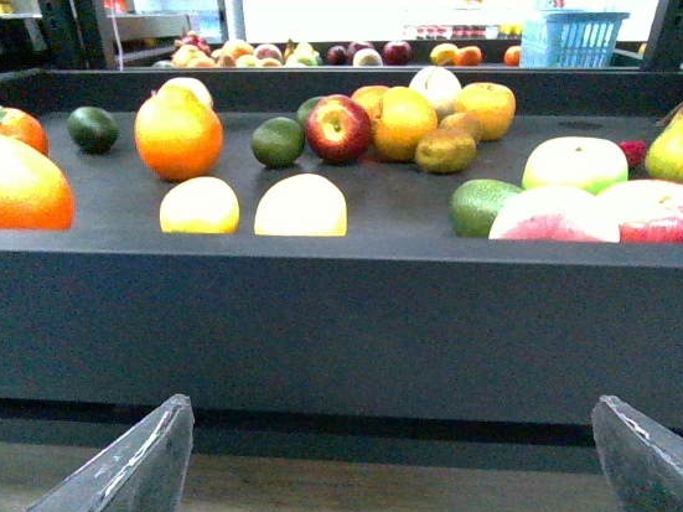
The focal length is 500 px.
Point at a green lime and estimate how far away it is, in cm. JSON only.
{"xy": [278, 139], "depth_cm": 57.6}
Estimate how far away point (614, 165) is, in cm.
42.9
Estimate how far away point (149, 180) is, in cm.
57.2
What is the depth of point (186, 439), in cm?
9.9
